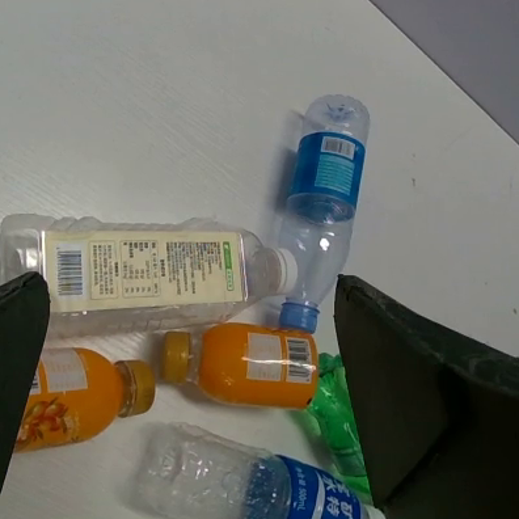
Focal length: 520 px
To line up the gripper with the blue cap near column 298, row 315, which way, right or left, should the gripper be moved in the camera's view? Right
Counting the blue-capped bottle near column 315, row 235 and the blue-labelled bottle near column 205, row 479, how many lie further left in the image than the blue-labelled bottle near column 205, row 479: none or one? None
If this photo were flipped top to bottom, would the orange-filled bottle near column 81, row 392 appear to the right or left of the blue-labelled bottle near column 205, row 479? Left
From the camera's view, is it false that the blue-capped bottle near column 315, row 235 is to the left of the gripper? Yes
